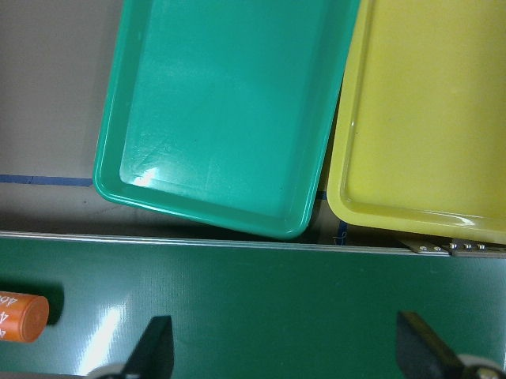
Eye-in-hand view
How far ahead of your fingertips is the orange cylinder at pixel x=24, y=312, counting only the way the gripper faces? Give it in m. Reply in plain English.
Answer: The fingertips would come level with the orange cylinder at pixel x=24, y=312 after a forward move of 0.176 m.
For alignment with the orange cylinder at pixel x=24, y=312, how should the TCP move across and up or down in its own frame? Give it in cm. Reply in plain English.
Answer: Aligning the claw with the orange cylinder at pixel x=24, y=312 in the tool frame takes 23.0 cm left and 7.8 cm down.
